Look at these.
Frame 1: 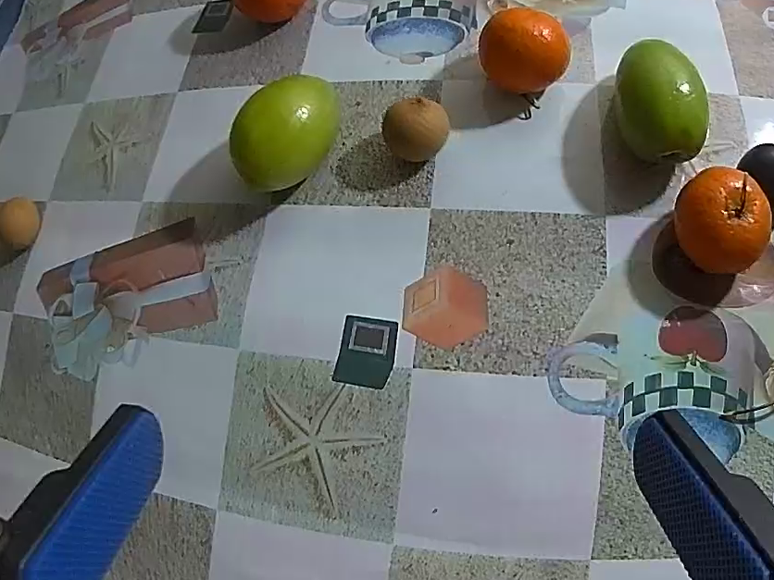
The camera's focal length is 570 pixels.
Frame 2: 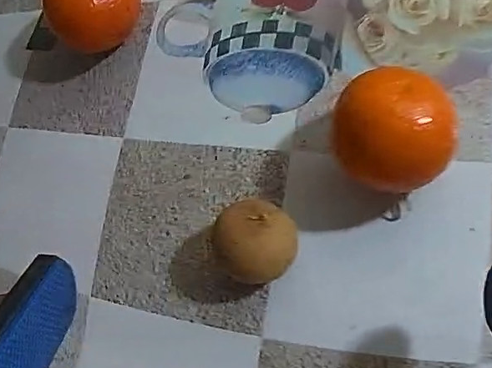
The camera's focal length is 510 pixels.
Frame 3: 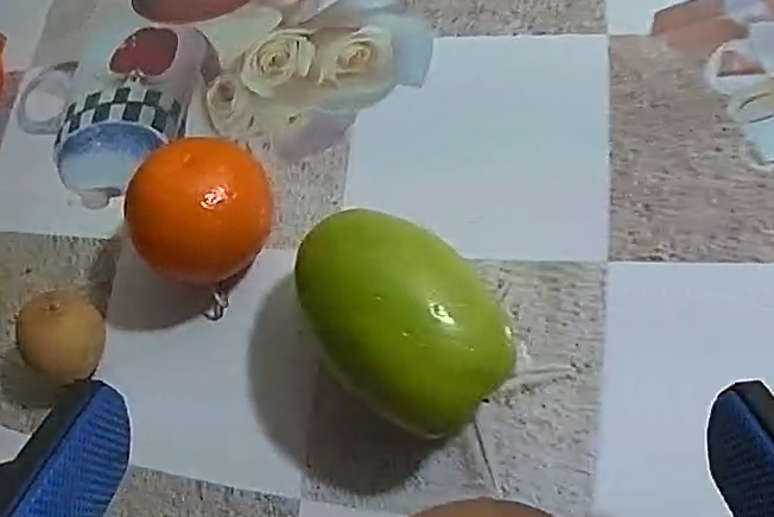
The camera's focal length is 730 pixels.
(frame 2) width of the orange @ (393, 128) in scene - 3.6 cm
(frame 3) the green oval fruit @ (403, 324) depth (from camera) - 13.5 cm
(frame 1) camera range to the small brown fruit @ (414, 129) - 20.5 cm
